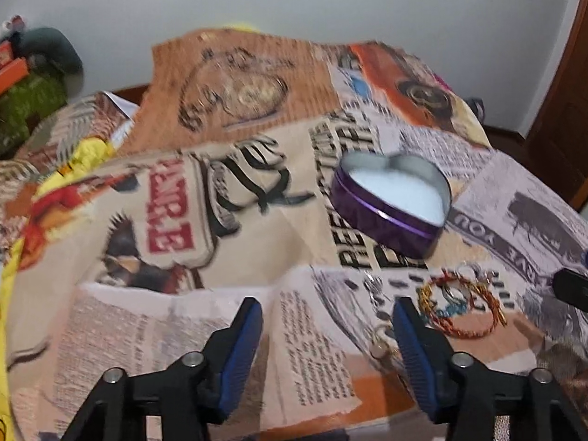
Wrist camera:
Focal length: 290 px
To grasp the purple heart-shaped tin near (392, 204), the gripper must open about 91 millimeters.
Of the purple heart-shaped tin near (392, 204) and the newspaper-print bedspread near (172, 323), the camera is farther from the purple heart-shaped tin.
